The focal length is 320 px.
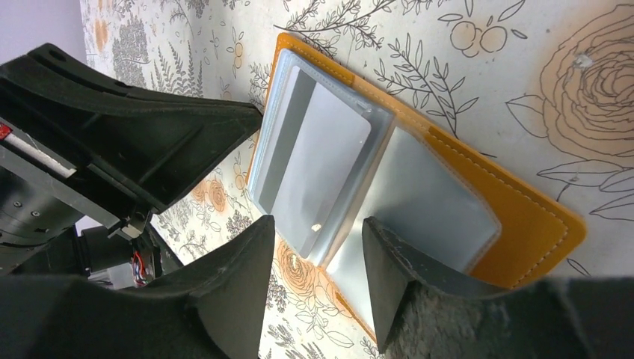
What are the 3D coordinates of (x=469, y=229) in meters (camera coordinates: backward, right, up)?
(-0.115, 0.053, -0.016)

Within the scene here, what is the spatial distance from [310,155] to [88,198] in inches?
4.65

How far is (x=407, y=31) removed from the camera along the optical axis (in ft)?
0.412

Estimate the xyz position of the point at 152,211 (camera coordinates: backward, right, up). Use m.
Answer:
(-0.193, -0.100, -0.017)

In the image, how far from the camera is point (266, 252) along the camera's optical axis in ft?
0.418

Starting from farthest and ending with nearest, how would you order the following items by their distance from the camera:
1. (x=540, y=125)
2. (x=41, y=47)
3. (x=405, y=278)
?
1. (x=41, y=47)
2. (x=540, y=125)
3. (x=405, y=278)

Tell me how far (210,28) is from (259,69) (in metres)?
0.071

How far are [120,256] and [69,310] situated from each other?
0.502 meters

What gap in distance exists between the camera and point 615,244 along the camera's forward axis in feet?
0.297

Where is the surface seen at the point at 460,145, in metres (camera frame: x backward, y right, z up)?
(-0.117, 0.051, 0.014)

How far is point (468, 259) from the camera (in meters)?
0.116

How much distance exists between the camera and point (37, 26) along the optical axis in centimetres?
54.4

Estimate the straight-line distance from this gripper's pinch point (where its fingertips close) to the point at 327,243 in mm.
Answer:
16

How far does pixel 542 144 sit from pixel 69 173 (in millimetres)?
203

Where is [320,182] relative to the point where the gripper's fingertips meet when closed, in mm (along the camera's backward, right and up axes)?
(-6, 1, 18)

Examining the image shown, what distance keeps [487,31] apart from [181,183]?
0.583ft

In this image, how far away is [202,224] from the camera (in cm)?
30.2

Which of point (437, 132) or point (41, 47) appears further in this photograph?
point (41, 47)

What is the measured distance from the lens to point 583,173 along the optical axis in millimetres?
93

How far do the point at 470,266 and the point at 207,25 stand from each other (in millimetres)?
236

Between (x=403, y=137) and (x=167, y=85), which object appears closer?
(x=403, y=137)

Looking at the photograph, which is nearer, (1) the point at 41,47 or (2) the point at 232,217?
(1) the point at 41,47

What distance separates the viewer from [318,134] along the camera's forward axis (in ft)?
0.494

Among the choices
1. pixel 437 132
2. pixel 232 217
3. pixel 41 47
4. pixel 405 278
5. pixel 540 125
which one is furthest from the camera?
pixel 232 217

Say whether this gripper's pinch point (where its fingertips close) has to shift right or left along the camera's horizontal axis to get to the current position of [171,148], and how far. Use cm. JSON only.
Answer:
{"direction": "left", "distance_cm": 8.6}

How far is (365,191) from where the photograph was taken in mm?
144

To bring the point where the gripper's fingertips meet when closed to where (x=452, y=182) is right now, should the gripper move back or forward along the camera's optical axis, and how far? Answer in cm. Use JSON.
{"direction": "back", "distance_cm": 3.3}
